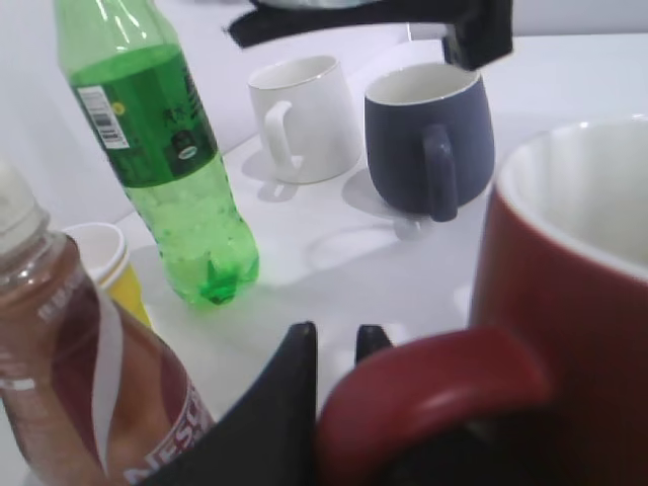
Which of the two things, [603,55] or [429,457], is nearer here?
[429,457]

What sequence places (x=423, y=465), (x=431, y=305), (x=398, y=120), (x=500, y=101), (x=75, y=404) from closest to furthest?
(x=423, y=465) → (x=75, y=404) → (x=431, y=305) → (x=398, y=120) → (x=500, y=101)

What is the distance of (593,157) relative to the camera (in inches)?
4.58

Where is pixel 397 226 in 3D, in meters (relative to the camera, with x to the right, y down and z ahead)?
(0.050, 0.001, 0.341)

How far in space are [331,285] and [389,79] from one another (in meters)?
0.16

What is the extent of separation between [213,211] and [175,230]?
2.3cm

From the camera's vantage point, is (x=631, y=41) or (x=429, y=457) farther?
(x=631, y=41)

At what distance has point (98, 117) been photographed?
0.25 m

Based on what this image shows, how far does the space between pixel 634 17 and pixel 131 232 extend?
1.932 ft

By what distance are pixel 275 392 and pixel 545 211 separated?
0.07 m

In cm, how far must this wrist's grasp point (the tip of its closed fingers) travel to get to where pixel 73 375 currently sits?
7.8

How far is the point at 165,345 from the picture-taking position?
17.8 centimetres

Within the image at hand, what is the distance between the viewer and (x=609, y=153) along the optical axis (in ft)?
0.38

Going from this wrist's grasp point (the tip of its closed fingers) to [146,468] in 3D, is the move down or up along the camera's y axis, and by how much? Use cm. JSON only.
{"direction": "down", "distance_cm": 4.1}

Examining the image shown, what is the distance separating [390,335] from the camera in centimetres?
26.2

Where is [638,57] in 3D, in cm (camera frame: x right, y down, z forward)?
(30.6, -16.4, 49.0)

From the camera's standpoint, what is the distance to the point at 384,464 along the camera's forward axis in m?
0.07

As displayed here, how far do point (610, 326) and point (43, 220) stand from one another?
13.8cm

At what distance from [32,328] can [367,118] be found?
25.5 centimetres

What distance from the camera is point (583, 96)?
0.45 m

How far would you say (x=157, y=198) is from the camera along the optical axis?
271 millimetres

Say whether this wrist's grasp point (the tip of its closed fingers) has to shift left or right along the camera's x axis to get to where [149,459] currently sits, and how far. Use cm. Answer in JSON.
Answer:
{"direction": "left", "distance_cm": 5.8}

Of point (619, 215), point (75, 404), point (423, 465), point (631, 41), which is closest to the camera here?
point (423, 465)

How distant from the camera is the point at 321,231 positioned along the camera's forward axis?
0.36 m

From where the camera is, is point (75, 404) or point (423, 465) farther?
point (75, 404)

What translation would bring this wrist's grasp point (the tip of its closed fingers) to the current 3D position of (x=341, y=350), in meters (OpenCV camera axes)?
(0.006, 0.031, 0.141)

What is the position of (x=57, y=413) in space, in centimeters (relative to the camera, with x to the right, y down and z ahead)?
(-7.7, 5.4, 14.5)
